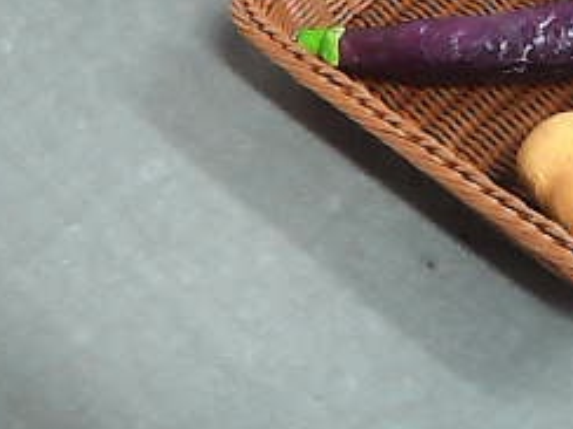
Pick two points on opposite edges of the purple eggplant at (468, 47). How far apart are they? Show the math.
True span: about 3.0 cm
Opposite edges: (465, 18), (472, 78)
Span in the image = sqrt((472 - 465)^2 + (78 - 18)^2) = 60 px
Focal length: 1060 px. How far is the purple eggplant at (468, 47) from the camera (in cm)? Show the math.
Depth = focal length * true span / span in the image = 1060 * 3.0 / 60 = 53.0 cm
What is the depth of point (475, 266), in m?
0.539
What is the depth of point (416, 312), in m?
0.532
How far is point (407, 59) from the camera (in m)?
0.558
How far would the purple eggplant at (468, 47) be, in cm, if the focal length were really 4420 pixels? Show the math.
Depth = focal length * true span / span in the image = 4420 * 3.0 / 60 = 221.0 cm
